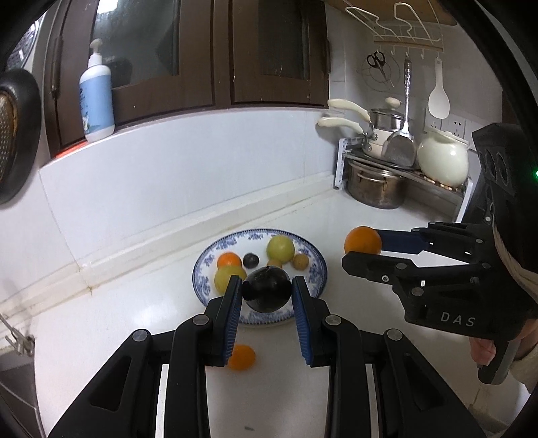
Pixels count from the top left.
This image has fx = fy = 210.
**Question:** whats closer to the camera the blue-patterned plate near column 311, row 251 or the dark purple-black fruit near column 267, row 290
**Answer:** the dark purple-black fruit

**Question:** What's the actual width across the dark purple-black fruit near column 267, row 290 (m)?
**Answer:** 0.029 m

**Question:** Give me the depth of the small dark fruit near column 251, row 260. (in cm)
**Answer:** 33.2 cm

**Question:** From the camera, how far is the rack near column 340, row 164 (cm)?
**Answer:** 56.4 cm

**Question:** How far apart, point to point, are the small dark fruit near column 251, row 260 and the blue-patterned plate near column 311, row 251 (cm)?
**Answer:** 10.9 cm

